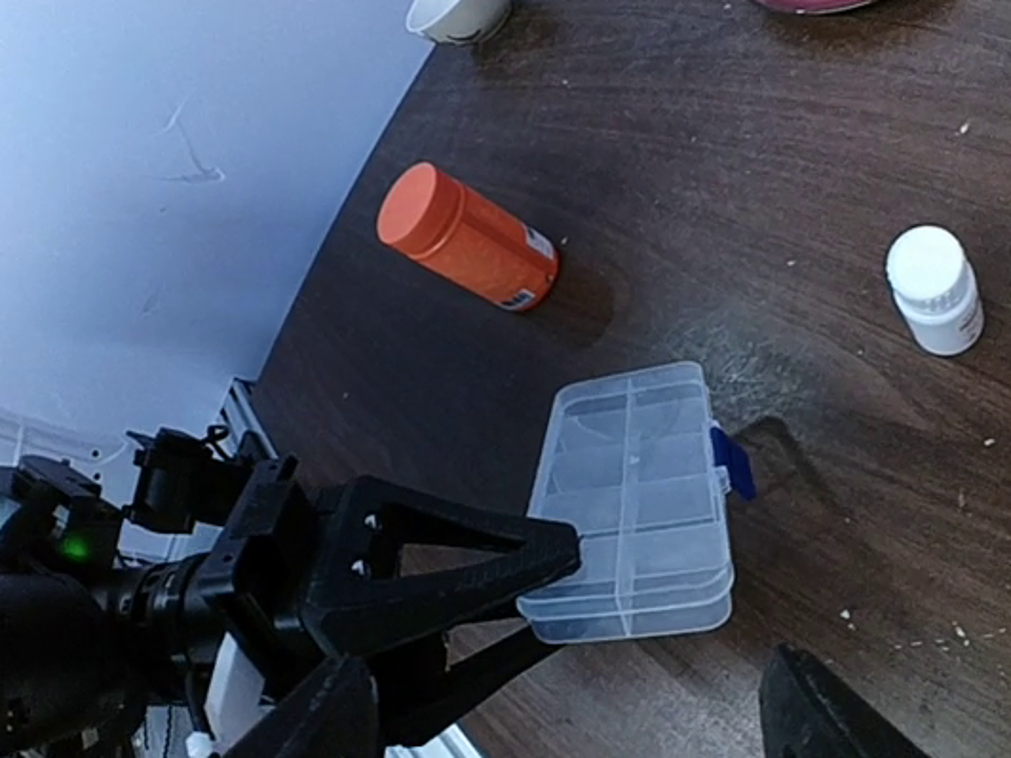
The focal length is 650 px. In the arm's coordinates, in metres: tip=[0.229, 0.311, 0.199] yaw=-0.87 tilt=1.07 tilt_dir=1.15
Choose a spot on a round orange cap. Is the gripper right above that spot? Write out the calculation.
Round orange cap: pixel (419, 213)
Where the gripper would land: (863, 650)
Gap right in the image ≈ -0.153 m
Gap up in the image ≈ 0.228 m
Image right, in the arm's axes = (cos(yaw), sin(yaw)) = (cos(-0.87), sin(-0.87)) = (0.645, -0.764)
Image up, in the arm's axes = (-sin(yaw), cos(yaw)) = (0.764, 0.645)
Move = gap right * image right + gap up * image up = -0.153 * (0.645, -0.764) + 0.228 * (0.764, 0.645) = (0.076, 0.264) m
New position = tip + move = (0.229, 0.311) + (0.076, 0.264) = (0.305, 0.575) m
Distance to move = sqrt(0.076^2 + 0.264^2) = 0.275 m
Lined up (within 0.02 m)? 0.275 >= 0.02, so no
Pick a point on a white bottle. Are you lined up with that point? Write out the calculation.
White bottle: pixel (934, 284)
Where the gripper would land: (863, 650)
Gap right in the image ≈ 0.064 m
Gap up in the image ≈ 0.115 m
Image right, in the arm's axes = (cos(yaw), sin(yaw)) = (cos(-0.87), sin(-0.87)) = (0.645, -0.764)
Image up, in the arm's axes = (-sin(yaw), cos(yaw)) = (0.764, 0.645)
Move = gap right * image right + gap up * image up = 0.064 * (0.645, -0.764) + 0.115 * (0.764, 0.645) = (0.129, 0.025) m
New position = tip + move = (0.229, 0.311) + (0.129, 0.025) = (0.358, 0.336) m
Distance to move = sqrt(0.129^2 + 0.025^2) = 0.131 m
Lined up (within 0.02 m)? 0.131 >= 0.02, so no
